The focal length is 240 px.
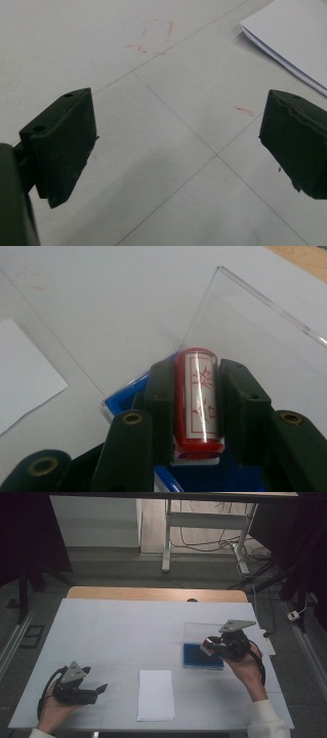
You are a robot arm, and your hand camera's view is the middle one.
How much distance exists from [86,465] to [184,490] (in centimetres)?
12.1

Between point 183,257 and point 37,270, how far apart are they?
0.616 ft

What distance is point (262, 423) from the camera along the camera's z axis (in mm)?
73

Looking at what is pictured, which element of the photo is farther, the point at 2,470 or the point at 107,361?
the point at 107,361

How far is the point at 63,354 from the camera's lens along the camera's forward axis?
24.4 cm

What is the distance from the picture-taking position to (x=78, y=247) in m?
0.333

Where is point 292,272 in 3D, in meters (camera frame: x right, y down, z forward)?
(0.171, -0.127, 0.308)

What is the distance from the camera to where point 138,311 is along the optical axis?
0.895 ft

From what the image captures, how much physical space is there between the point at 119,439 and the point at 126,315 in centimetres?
22.3

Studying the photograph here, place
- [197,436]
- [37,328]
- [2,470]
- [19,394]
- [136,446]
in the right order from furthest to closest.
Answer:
[37,328] > [19,394] > [2,470] > [197,436] > [136,446]

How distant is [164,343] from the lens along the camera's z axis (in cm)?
25.0

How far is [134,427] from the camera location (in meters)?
0.067

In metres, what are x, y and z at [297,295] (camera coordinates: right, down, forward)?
(0.164, -0.089, 0.286)

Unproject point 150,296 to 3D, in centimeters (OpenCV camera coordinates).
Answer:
(-1.5, -8.4, 28.4)

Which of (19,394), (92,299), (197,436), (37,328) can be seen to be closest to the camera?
(197,436)

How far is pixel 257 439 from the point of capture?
0.074m

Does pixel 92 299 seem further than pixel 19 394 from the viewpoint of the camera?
Yes

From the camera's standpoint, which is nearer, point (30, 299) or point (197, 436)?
point (197, 436)

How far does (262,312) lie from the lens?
0.551ft

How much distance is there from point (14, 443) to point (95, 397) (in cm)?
7.1

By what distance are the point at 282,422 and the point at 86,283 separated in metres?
0.287

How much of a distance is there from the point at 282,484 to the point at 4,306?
31.7cm

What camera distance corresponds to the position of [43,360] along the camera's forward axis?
23.7cm
